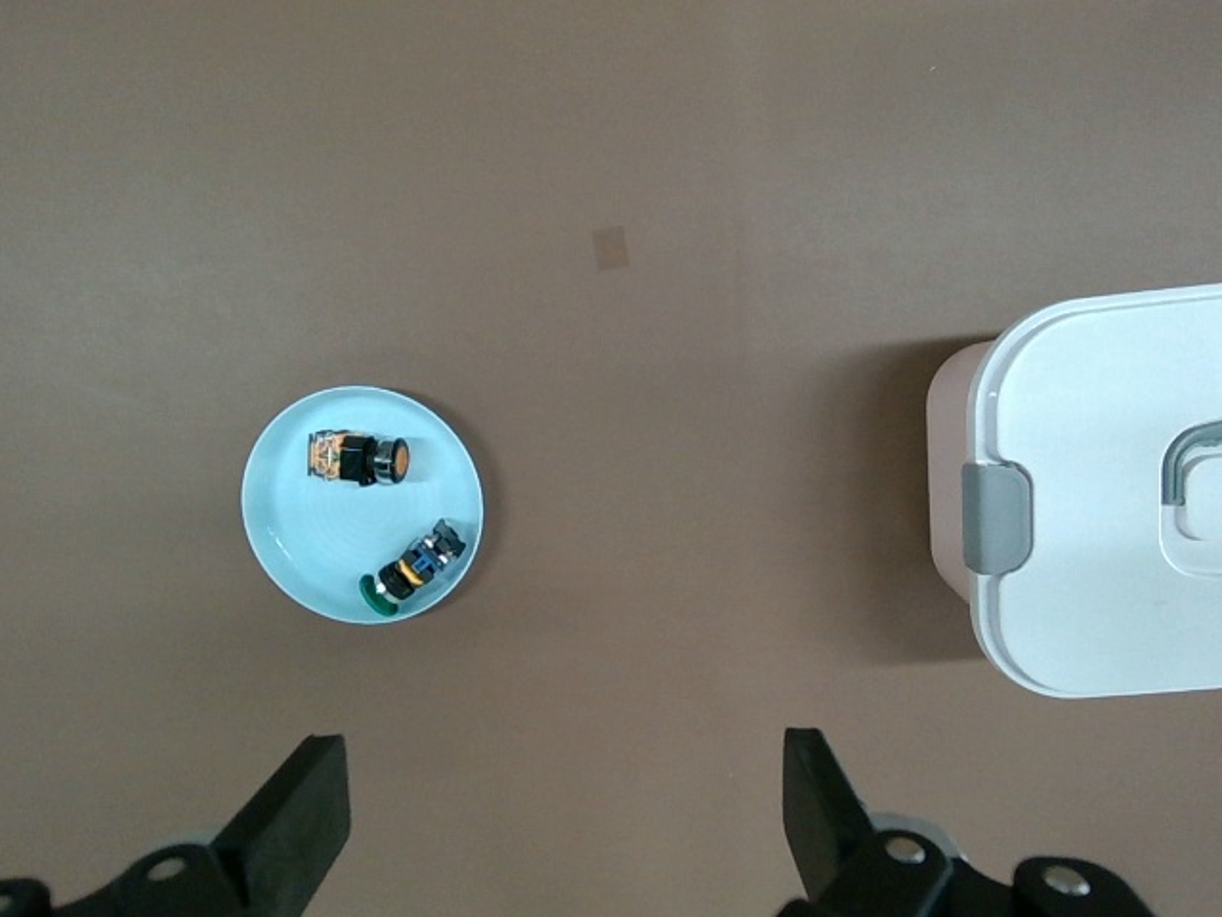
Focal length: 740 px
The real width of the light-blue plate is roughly 7.2 inches.
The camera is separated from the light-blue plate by 22.9 inches.
